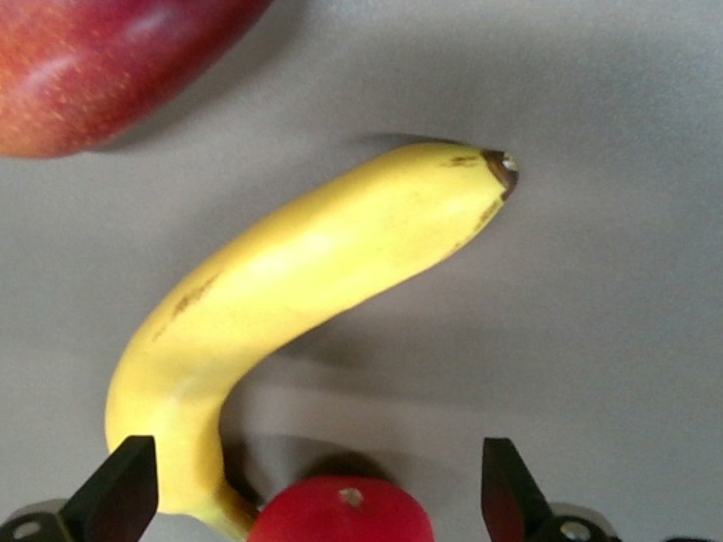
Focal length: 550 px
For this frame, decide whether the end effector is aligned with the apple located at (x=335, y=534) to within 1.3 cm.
no
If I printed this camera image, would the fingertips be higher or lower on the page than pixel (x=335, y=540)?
higher
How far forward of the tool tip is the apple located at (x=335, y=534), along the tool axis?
15 mm
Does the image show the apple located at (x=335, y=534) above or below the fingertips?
below
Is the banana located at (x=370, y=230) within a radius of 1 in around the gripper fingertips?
no
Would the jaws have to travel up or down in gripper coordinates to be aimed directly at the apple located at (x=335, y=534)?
down
